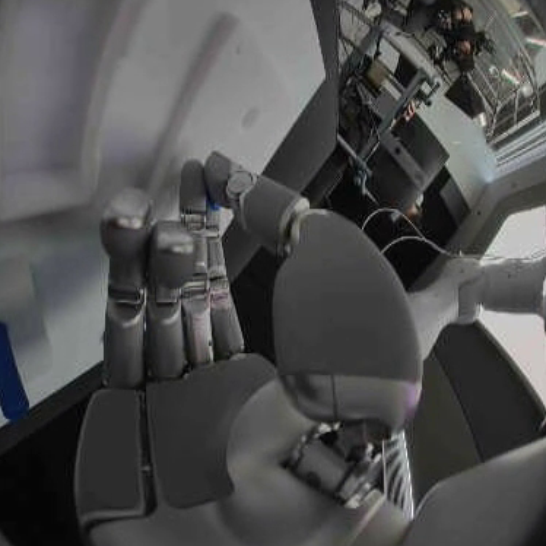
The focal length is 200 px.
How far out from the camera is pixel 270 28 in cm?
7.8

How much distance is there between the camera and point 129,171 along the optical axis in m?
0.078

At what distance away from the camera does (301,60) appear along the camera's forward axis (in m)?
0.123

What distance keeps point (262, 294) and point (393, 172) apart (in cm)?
115.1

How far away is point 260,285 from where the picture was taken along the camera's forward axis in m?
1.583

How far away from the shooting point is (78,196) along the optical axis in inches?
2.30

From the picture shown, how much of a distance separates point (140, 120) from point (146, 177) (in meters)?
0.032

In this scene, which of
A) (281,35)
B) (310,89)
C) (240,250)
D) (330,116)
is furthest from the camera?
(240,250)

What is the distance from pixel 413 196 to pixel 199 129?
1.329 meters

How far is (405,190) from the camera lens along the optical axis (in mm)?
1016

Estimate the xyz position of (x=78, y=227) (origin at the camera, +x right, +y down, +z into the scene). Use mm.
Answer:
(-102, -16, 68)

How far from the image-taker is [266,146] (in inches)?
7.38

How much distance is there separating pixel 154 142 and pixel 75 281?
9.4 cm

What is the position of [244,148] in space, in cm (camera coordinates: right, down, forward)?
(-2.3, -8.5, 15.1)

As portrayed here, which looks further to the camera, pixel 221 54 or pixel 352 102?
pixel 352 102

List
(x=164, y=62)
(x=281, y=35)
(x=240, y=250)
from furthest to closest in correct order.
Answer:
(x=240, y=250) → (x=281, y=35) → (x=164, y=62)

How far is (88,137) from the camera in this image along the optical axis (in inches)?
1.80

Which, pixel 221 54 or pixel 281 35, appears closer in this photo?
pixel 221 54

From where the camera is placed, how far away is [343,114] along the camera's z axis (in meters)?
1.055

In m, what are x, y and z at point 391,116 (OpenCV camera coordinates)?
(0.717, -0.689, 0.876)

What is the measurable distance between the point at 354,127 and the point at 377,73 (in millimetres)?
354

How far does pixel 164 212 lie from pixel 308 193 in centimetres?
131.5

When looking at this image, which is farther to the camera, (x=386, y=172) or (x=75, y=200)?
(x=386, y=172)
